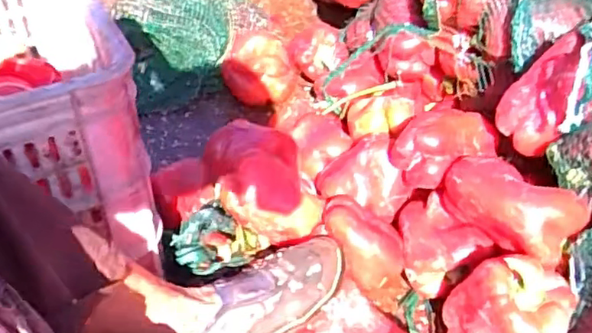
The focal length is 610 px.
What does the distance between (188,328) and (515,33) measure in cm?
45.7

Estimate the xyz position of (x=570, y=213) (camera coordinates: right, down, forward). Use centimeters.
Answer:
(25.2, 4.4, 56.8)

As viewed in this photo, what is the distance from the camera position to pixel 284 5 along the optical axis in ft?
4.069

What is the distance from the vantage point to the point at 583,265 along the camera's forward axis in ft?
1.833

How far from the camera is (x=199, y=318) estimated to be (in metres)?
0.537

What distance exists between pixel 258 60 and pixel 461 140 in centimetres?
36.3

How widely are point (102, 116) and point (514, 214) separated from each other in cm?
37.1

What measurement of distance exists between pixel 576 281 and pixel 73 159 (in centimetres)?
45.0

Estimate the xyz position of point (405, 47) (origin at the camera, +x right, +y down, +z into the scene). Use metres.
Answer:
(0.146, -0.158, 0.818)

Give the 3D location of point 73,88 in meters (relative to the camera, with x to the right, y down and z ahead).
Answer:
(-0.161, -0.056, 0.435)

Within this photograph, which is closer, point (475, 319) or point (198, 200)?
point (475, 319)

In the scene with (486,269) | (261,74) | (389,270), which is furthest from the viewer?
(261,74)

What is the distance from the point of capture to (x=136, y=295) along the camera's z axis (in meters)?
0.490

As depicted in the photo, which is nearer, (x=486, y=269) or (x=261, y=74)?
(x=486, y=269)

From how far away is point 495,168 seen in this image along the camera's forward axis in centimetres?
60.3

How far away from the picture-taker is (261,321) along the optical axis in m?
0.564

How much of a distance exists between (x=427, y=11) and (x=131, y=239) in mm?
447

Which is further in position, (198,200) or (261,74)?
(261,74)

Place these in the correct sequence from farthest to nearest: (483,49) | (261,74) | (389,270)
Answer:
1. (261,74)
2. (483,49)
3. (389,270)

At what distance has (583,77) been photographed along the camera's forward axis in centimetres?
55.2

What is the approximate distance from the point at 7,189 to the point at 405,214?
43.4cm

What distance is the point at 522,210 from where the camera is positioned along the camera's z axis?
56.3 cm

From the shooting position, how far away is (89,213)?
0.494 meters
